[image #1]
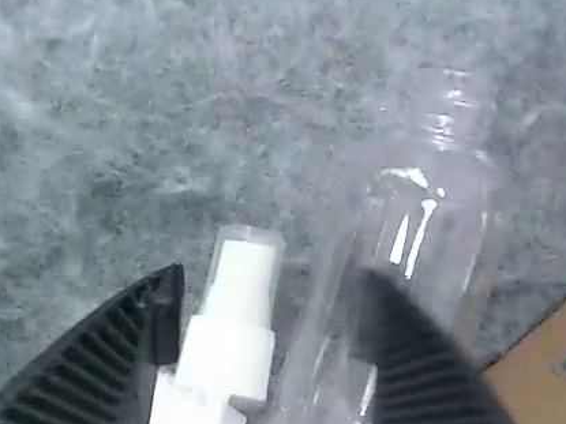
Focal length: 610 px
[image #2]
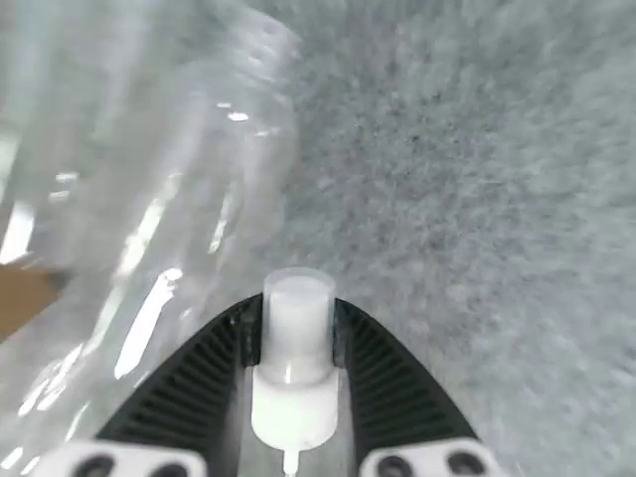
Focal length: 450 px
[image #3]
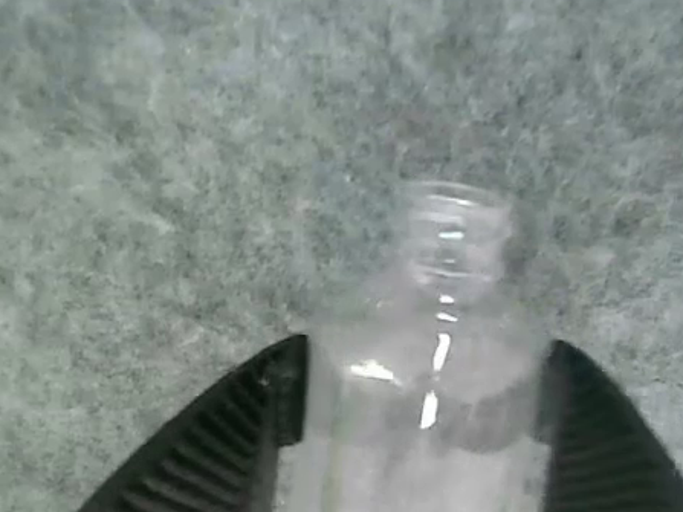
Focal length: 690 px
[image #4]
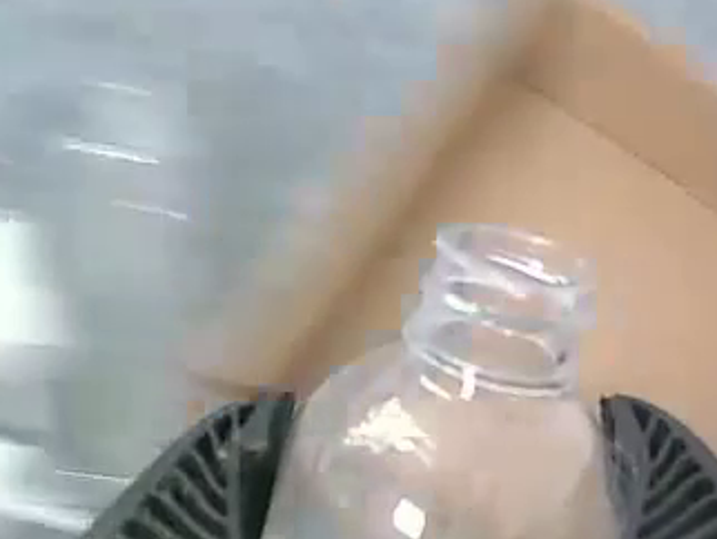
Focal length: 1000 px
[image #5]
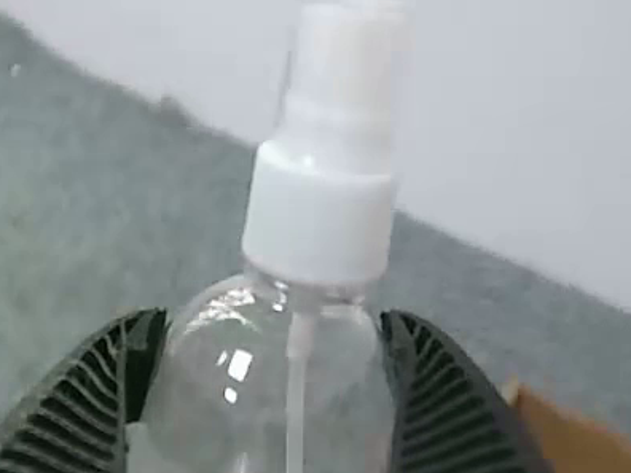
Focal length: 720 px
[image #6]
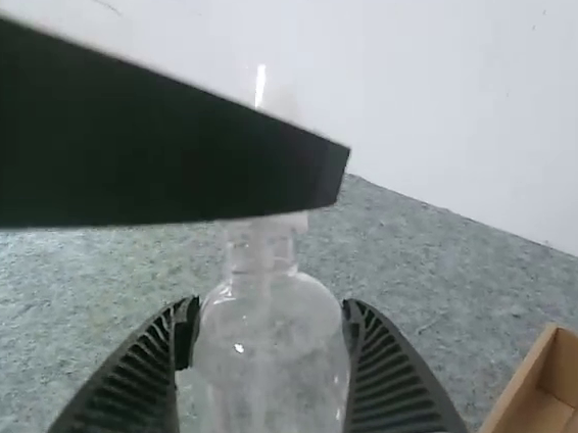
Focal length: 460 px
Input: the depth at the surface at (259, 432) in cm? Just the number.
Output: 12.6
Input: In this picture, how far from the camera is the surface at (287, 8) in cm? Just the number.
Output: 47.7
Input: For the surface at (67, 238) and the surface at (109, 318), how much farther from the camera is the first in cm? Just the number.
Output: 6.8
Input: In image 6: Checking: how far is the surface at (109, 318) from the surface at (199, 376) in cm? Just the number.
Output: 22.1
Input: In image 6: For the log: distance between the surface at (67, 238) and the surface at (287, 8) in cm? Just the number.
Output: 31.0
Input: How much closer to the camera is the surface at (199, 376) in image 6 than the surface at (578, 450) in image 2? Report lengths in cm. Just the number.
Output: 6.9
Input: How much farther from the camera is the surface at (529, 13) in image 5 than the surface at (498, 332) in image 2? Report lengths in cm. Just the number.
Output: 29.1
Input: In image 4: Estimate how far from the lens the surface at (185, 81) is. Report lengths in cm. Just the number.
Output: 32.4
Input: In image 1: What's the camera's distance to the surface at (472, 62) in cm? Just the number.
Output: 17.7
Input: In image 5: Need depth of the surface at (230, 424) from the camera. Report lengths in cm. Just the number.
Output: 11.9
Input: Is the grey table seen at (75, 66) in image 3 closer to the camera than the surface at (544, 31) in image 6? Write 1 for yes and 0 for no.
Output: 1
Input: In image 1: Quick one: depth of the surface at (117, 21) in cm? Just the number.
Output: 16.9
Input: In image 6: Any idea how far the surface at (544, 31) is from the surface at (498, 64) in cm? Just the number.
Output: 4.0
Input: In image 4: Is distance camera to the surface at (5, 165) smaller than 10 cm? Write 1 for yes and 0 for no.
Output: 0
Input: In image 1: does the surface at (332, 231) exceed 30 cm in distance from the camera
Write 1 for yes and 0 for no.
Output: 0
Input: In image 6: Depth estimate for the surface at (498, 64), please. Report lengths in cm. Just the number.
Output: 37.9
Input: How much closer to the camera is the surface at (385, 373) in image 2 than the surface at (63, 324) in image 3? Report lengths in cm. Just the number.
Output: 4.0
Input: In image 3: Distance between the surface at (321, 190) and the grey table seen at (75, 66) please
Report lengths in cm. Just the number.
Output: 4.8
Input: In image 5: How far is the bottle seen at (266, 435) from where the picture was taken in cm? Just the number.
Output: 11.8
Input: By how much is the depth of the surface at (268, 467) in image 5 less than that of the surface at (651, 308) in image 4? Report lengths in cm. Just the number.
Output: 20.8
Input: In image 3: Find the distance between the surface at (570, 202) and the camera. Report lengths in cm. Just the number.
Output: 13.2
